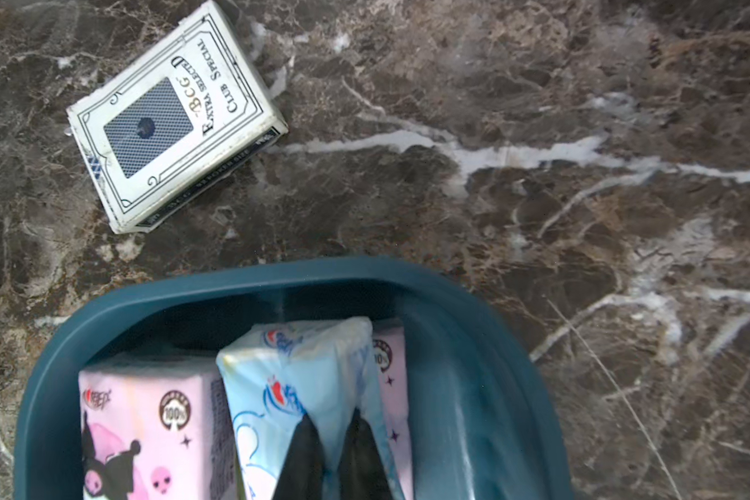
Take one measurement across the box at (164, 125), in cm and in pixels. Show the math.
Actual size ~ 9.3 cm
Opposite edges: (91, 178), (250, 64)
Size in pixels = sqrt((250 - 91)**2 + (178 - 64)**2) = 196 px
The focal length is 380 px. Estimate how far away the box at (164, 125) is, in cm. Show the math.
Depth = focal length * actual size / size in pixels = 380 * 9.3 / 196 = 18.0 cm
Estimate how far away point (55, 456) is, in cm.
12.9
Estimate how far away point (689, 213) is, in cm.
14.7
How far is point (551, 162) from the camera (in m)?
0.159
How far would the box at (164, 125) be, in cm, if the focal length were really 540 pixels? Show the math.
Depth = focal length * actual size / size in pixels = 540 * 9.3 / 196 = 25.6 cm
